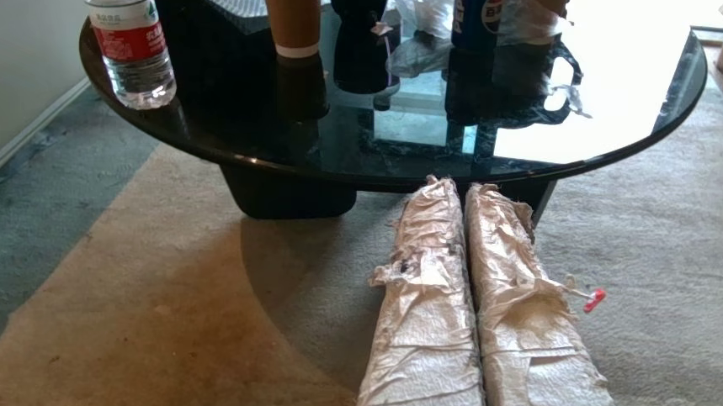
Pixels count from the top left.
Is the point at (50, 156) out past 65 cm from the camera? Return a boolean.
True
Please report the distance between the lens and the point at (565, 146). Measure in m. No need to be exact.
0.60 m, roughly.
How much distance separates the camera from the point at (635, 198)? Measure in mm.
It's roughly 1187 mm from the lens.
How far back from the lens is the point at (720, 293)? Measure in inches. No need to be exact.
38 in or so.
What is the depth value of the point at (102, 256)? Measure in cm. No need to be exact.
That's 110 cm.
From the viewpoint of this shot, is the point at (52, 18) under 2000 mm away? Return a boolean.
True
